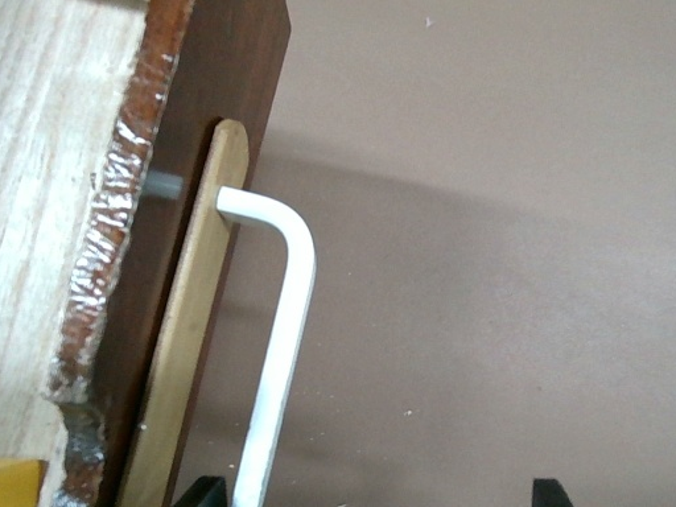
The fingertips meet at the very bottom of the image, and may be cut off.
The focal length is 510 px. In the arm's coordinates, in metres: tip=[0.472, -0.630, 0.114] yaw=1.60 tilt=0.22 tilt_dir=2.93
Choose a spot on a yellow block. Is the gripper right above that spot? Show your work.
Yellow block: pixel (15, 478)
Where the gripper would land: (384, 451)
Error right in the image ≈ -0.114 m
Error up in the image ≈ 0.011 m (measured parallel to the ground, though from here the point appears below the landing spot)
Image right, in the arm's axes = (cos(yaw), sin(yaw)) = (cos(1.60), sin(1.60)) = (-0.029, 1.000)
Image up, in the arm's axes = (-sin(yaw), cos(yaw)) = (-1.000, -0.029)
Move = error right × image right + error up × image up = -0.114 × (-0.029, 1.000) + 0.011 × (-1.000, -0.029) = (-0.008, -0.114) m
New position = tip + move = (0.472, -0.630) + (-0.008, -0.114) = (0.464, -0.744) m
Length of the move = √((-0.008)² + (-0.114)²) = 0.114 m
Lined up (within 0.02 m)? 0.114 ≥ 0.02, so no
